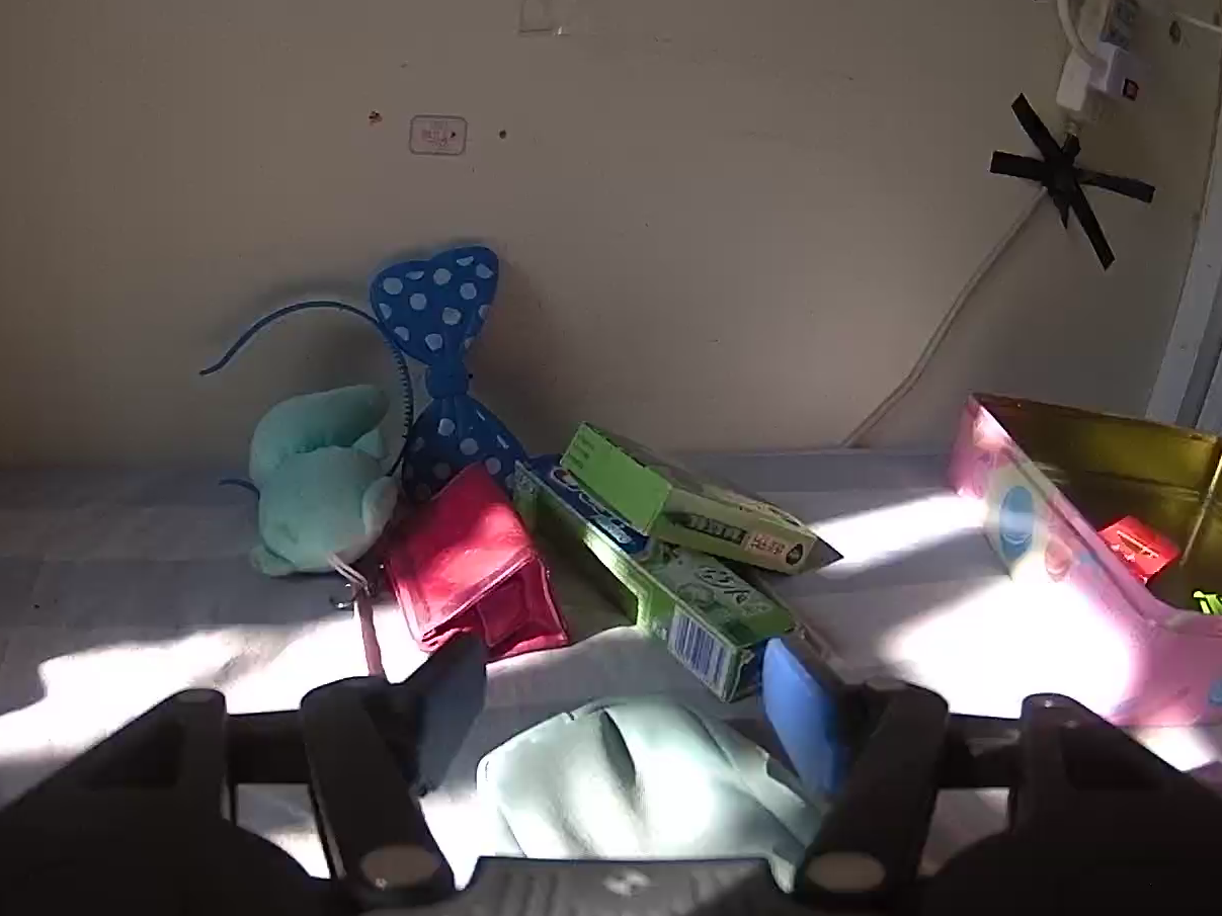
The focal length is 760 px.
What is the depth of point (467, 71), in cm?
39.7
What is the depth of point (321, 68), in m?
0.37
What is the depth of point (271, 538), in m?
0.35
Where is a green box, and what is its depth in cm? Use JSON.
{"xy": [673, 504], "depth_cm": 34.3}
